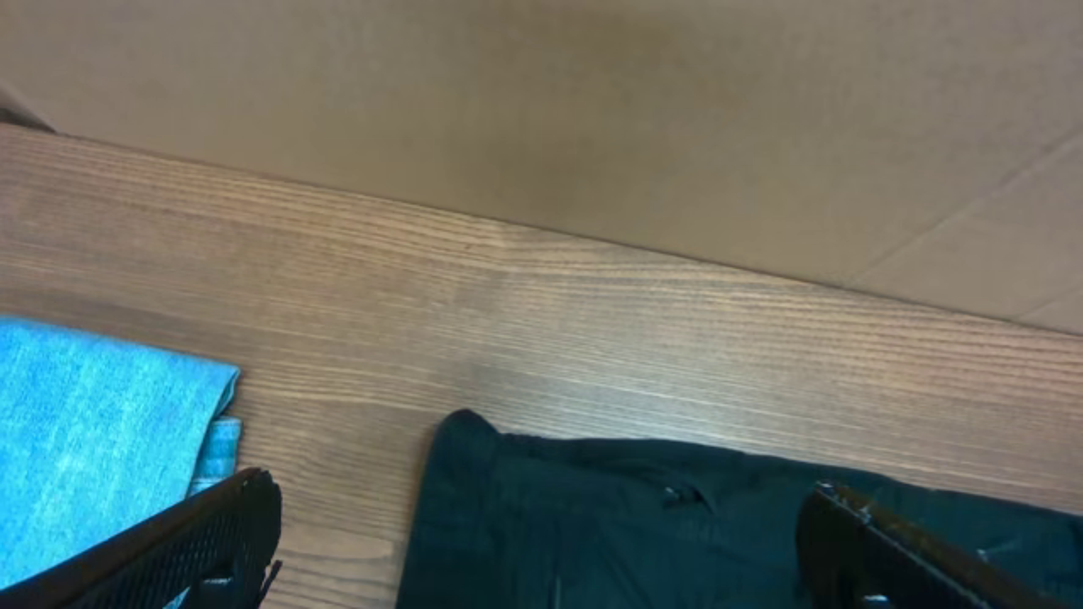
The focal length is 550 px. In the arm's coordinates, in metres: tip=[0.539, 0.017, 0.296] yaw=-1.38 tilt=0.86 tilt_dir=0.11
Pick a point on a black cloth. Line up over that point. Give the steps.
Black cloth: pixel (566, 523)
Spot straight below the gripper: (497, 529)
Gap right in the image ~ 0.046 m
Gap up in the image ~ 0.004 m
Image right, in the arm's axes = (cos(yaw), sin(yaw)) = (cos(-1.38), sin(-1.38)) = (0.190, -0.982)
Image up, in the arm's axes = (-sin(yaw), cos(yaw)) = (0.982, 0.190)
Move = gap right * image right + gap up * image up = 0.046 * (0.190, -0.982) + 0.004 * (0.982, 0.190) = (0.013, -0.044) m
Goal = tip + move = (0.539, 0.017) + (0.013, -0.044) = (0.552, -0.027) m
Distance to move = sqrt(0.013**2 + (-0.044)**2) = 0.046 m
Lined up before moving (within 0.02 m)? 0.046 >= 0.02, so no
